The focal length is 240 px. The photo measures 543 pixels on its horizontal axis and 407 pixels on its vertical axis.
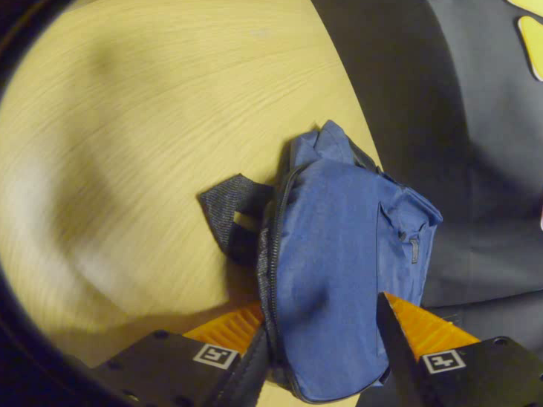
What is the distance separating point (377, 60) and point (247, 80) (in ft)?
1.002

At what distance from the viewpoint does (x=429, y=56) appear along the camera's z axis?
0.927 ft

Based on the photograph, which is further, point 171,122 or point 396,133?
point 396,133

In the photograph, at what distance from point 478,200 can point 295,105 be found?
17.87 inches

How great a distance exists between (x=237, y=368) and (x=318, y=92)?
13.59 inches

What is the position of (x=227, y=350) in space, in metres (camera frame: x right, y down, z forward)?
(-0.021, 0.062, 0.076)

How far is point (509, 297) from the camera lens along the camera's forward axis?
47.1 cm

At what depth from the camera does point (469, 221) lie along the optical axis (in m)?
0.435

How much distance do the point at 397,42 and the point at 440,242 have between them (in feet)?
1.792

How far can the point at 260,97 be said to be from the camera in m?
0.219

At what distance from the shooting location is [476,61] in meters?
0.234

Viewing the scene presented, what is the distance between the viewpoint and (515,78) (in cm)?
20.4

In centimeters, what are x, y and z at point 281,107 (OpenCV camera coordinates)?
(0.7, -11.6, 24.3)

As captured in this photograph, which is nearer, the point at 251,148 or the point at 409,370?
the point at 409,370

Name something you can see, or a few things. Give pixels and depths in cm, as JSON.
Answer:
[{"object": "wooden table", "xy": [158, 105], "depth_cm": 14.2}]

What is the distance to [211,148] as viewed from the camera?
0.177m

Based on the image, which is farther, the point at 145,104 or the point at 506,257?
the point at 506,257

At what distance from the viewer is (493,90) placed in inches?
9.70
